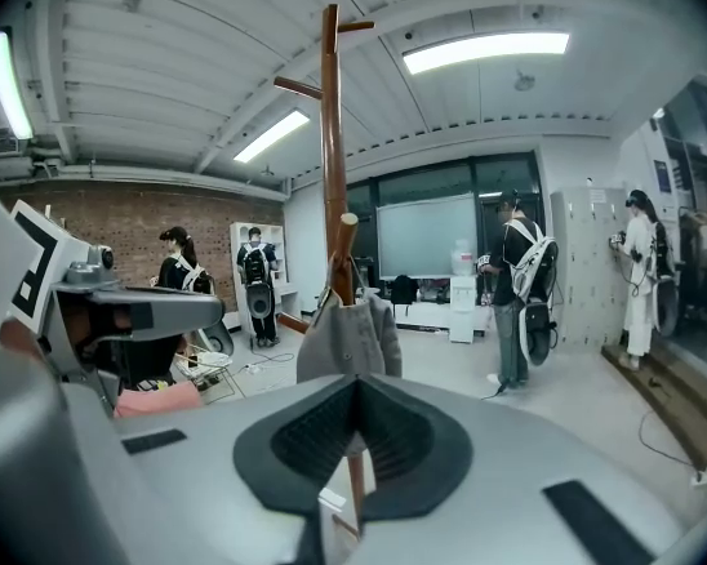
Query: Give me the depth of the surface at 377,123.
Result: It's about 191.8 cm away.
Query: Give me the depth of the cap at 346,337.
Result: It's about 18.7 cm away.
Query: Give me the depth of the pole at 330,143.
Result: It's about 23.4 cm away.
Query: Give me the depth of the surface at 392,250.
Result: It's about 303.1 cm away.
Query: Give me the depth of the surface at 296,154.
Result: It's about 249.8 cm away.
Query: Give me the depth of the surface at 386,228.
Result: It's about 304.5 cm away.
